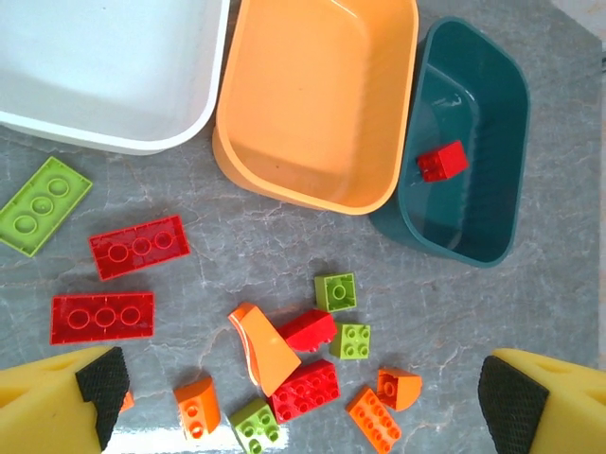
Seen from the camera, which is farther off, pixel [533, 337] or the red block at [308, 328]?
pixel [533, 337]
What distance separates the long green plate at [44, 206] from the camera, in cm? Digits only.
25.4
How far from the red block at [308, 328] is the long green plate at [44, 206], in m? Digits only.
0.217
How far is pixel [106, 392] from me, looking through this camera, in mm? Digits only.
84
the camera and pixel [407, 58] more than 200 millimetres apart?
Yes
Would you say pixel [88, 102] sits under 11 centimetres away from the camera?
No
